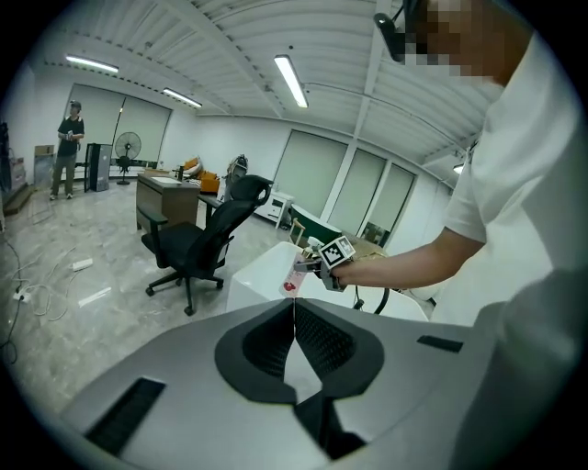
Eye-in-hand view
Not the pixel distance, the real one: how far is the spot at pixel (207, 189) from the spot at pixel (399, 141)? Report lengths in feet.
Roughly 16.9 ft
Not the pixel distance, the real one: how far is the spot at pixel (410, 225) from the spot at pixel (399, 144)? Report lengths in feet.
Roughly 6.2 ft
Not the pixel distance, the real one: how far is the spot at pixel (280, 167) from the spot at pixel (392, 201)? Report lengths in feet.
Roughly 9.5 ft
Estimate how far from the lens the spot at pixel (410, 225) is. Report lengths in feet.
Roughly 9.0 ft
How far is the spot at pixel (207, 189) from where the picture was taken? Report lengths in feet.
Roughly 12.3 ft
